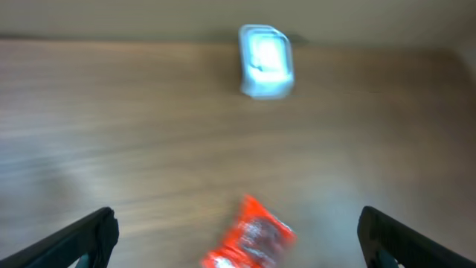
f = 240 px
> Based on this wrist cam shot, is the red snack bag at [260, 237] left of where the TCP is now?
No
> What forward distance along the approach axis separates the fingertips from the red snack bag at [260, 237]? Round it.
22 cm
